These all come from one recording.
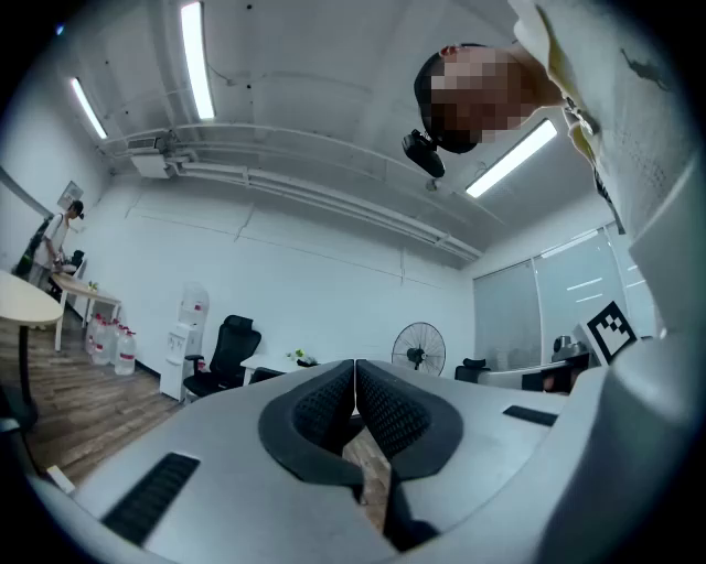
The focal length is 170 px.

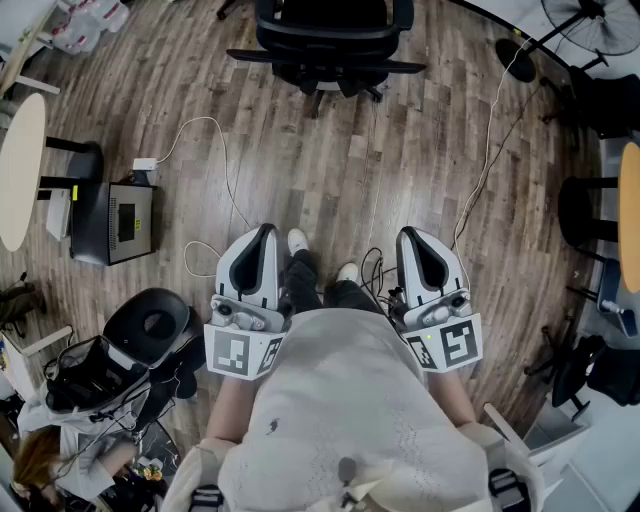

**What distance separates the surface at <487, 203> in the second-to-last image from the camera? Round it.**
Looks like 2.7 m.

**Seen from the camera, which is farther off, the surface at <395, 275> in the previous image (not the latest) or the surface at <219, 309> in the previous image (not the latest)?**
The surface at <395, 275> in the previous image (not the latest) is farther.

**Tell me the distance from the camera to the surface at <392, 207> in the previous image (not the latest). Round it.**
3.0 m from the camera.

